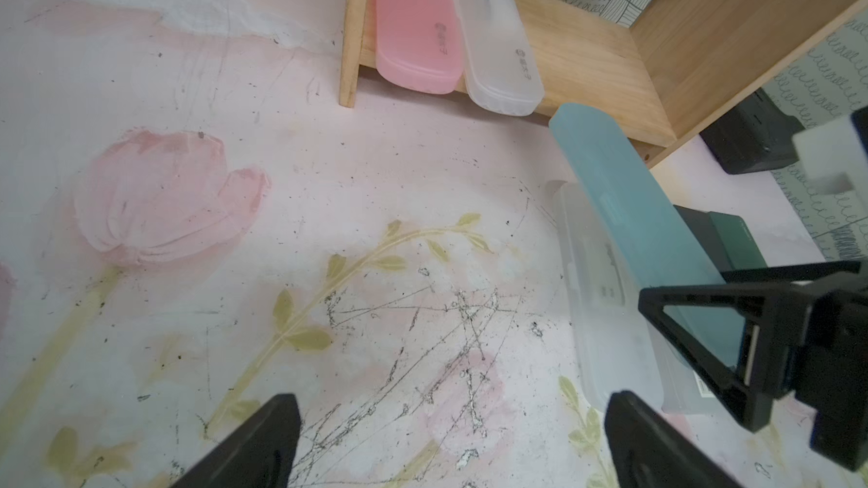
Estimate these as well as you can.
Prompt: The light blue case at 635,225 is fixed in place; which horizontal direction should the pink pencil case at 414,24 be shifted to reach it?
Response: right

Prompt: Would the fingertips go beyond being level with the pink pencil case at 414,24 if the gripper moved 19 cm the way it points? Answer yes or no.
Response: no

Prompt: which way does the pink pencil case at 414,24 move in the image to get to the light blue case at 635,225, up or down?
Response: down

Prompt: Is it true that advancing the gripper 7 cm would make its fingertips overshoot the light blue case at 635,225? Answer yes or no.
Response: no

